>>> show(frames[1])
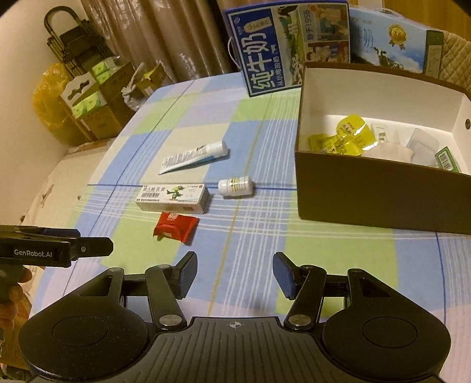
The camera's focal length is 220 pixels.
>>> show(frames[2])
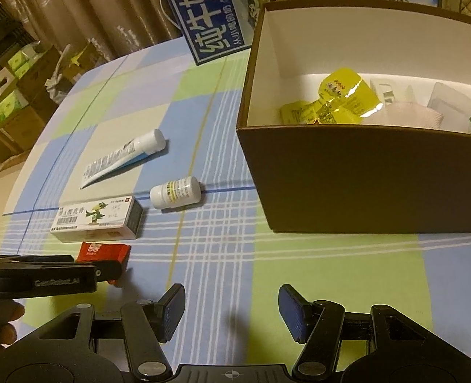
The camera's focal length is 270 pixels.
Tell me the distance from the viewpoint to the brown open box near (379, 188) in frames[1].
Approx. 0.191 m.

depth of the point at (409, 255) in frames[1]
Approx. 0.211 m.

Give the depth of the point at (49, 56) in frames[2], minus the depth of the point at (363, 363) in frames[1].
0.984 m.

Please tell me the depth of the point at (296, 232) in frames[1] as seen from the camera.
Approx. 0.279 m.

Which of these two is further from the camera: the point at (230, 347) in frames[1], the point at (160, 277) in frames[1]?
The point at (160, 277) in frames[1].

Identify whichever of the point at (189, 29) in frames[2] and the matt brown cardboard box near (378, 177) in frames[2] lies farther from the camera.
The point at (189, 29) in frames[2].

